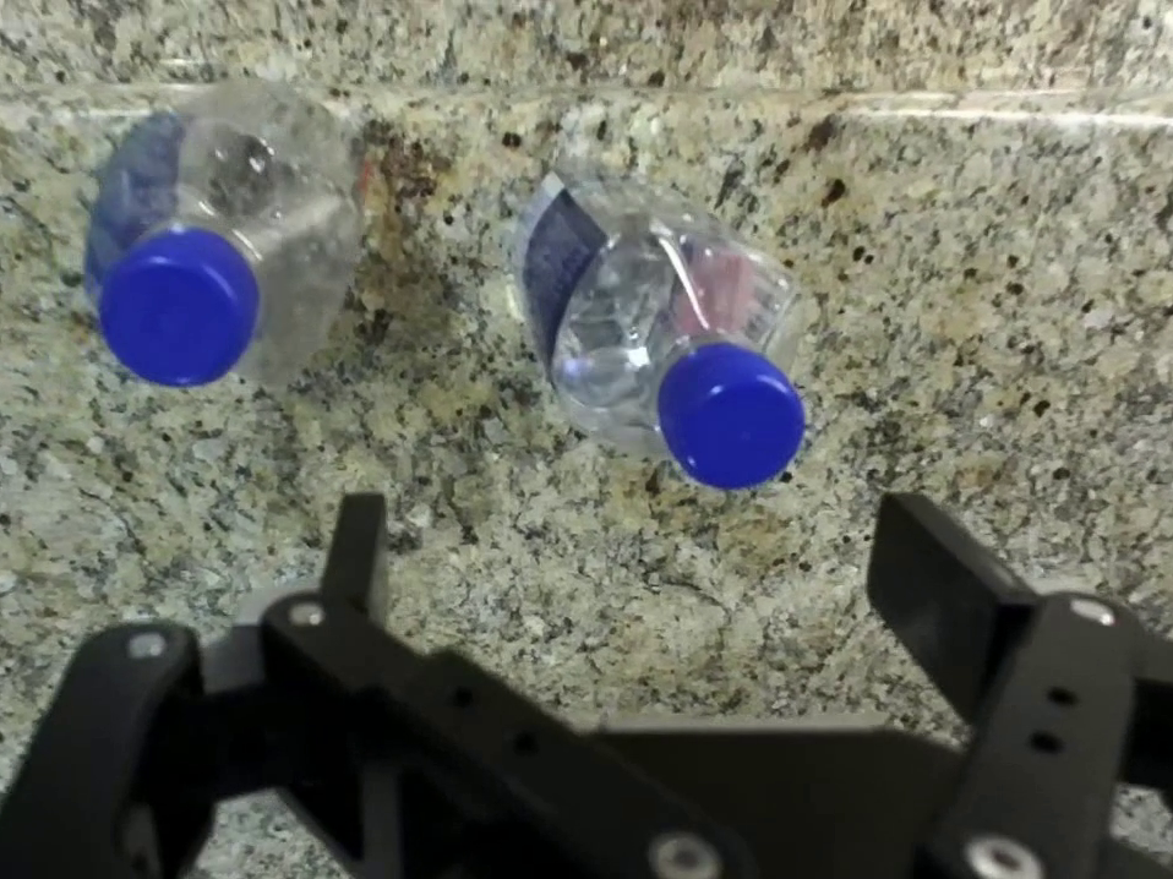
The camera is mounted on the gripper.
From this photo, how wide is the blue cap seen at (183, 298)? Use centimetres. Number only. 3.3
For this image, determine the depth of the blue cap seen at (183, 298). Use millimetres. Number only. 180
